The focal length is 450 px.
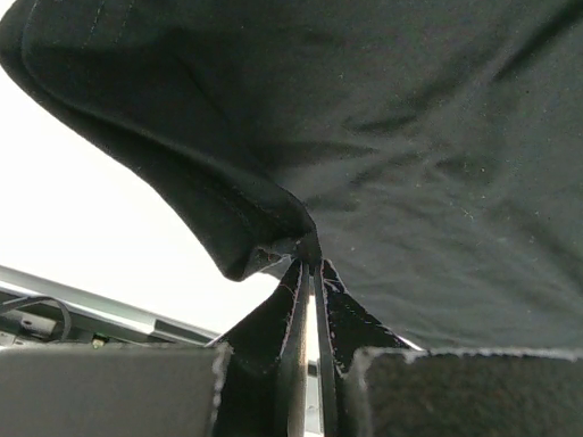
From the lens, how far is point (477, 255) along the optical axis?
11.37 inches

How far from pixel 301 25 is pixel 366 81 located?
38 millimetres

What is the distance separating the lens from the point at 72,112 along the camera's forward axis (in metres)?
0.164

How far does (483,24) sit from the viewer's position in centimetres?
17.0

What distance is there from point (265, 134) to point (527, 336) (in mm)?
274

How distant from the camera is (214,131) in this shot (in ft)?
0.658

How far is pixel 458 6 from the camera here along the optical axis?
0.164 metres

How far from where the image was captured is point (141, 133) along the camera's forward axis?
176 mm

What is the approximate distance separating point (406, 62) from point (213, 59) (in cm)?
7.5

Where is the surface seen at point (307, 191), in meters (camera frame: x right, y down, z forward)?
(0.009, -0.014, 0.251)

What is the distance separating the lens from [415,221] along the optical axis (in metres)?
0.268

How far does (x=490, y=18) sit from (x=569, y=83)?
0.161 ft

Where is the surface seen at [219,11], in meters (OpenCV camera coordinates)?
(-0.025, -0.071, 0.165)

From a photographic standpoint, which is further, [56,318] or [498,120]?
[56,318]

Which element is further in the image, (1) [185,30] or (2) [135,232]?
(2) [135,232]

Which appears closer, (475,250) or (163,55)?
(163,55)

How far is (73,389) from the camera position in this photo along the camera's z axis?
3.9cm
